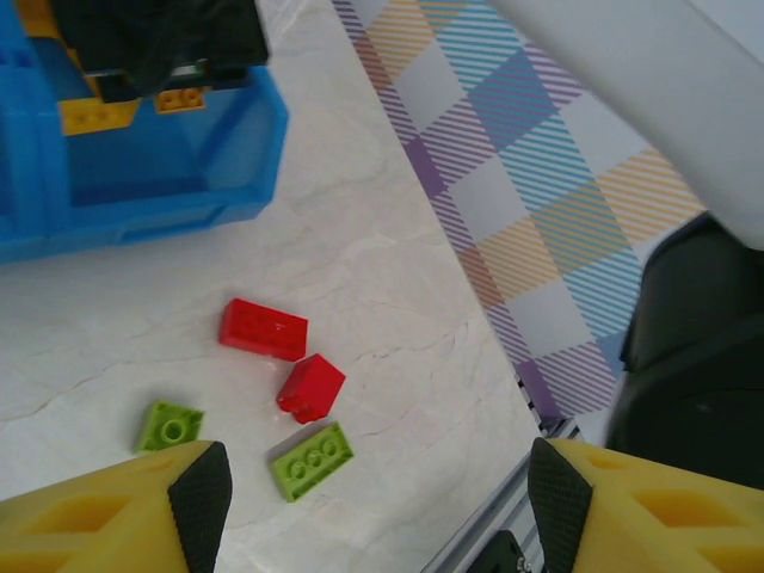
### Is the green brick near <322, 454> broader than 0.07 metres?
No.

### Horizontally, relative to the green brick near <322, 454>, is the blue bin near <176, 173> left or right in the picture?
Left.

### The green brick near <322, 454> remains still. In the picture, must the blue bin near <176, 173> travel down or up to get to it?
Down.

